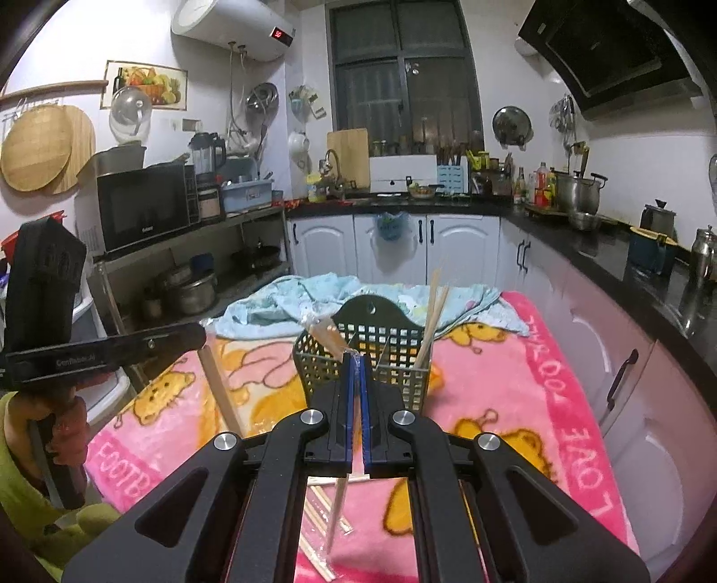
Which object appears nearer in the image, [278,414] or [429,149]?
[278,414]

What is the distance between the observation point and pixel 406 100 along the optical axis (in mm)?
1716

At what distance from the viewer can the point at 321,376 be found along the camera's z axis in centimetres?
35.2

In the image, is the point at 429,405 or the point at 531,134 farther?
the point at 531,134

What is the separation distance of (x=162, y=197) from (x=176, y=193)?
0.069 meters

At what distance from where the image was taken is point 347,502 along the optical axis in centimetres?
24.1

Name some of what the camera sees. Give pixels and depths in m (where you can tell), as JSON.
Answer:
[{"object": "steel stockpot", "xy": [578, 192], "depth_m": 0.784}, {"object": "microwave", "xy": [146, 206], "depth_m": 0.721}, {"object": "dark window", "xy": [403, 62]}, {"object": "cutting board", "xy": [347, 154], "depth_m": 1.852}, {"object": "black countertop", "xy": [582, 242], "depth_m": 0.543}, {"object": "water heater", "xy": [233, 27]}]

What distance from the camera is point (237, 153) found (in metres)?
1.351

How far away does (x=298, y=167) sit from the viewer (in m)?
1.872

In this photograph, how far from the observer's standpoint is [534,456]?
0.251 meters

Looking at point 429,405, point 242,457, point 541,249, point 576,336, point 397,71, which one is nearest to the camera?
point 242,457

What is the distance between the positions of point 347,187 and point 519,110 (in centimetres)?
141.4

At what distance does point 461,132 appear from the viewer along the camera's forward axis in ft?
5.441

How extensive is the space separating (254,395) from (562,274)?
2.585ft

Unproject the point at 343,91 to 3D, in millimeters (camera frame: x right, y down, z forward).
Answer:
(-99, -1685, 1839)

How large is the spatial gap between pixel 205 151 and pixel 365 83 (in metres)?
1.537

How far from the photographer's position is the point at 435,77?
156.4 cm

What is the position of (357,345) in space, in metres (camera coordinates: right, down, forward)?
(0.002, 0.073, 0.389)
